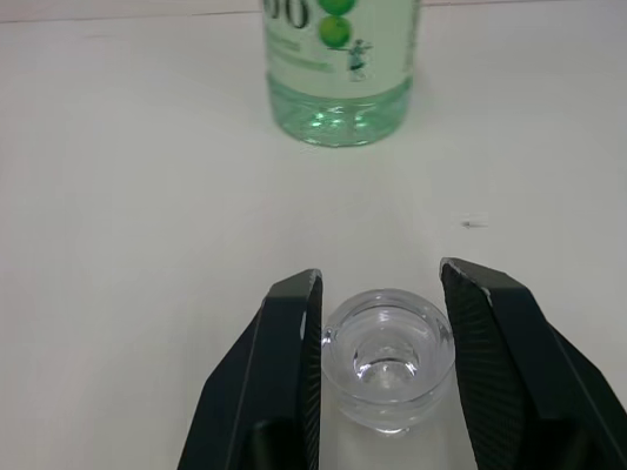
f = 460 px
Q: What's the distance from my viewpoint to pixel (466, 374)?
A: Close to 0.082 m.
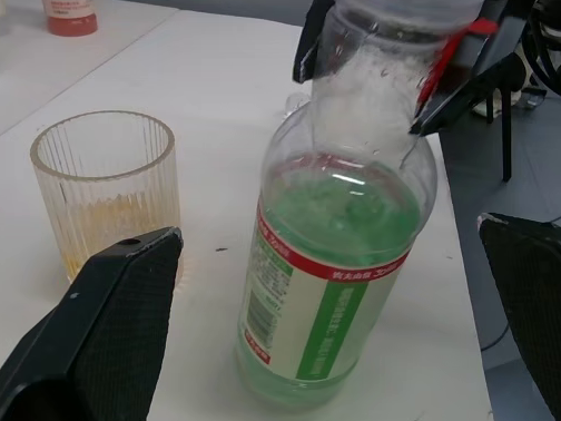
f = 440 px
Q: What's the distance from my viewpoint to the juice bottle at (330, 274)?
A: Close to 0.157 m.
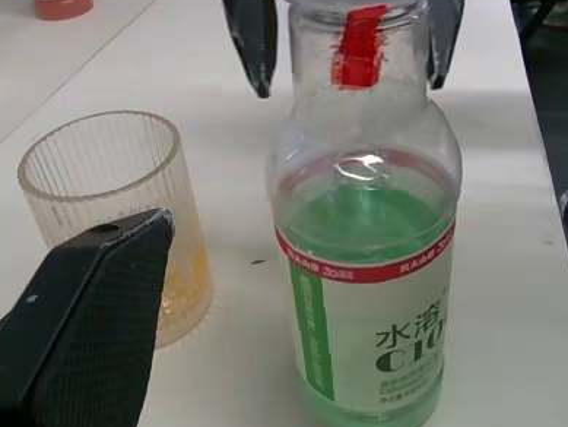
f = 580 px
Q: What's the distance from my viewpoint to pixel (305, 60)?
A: Close to 0.152 m.
